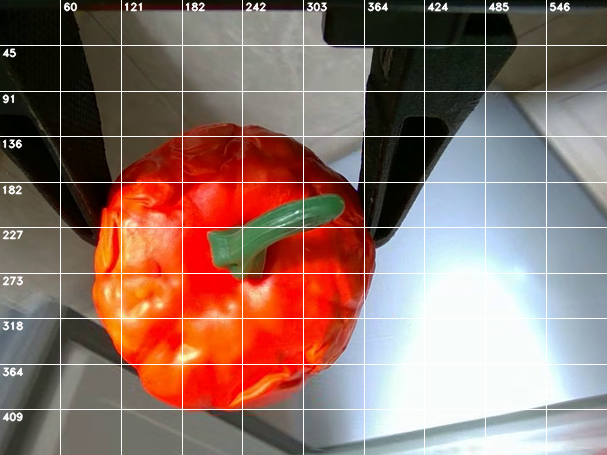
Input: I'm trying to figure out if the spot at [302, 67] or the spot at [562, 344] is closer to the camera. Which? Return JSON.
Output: {"result": "spot at [562, 344]"}
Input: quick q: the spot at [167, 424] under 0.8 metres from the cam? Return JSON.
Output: {"result": true}
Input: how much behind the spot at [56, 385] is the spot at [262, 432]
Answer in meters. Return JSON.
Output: {"result_m": 0.207}
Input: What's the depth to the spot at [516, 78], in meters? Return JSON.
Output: {"result_m": 1.083}
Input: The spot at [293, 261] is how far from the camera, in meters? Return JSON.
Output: {"result_m": 0.090}
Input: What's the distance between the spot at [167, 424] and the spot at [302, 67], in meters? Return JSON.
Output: {"result_m": 0.865}
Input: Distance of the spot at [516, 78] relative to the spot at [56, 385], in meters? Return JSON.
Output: {"result_m": 1.187}
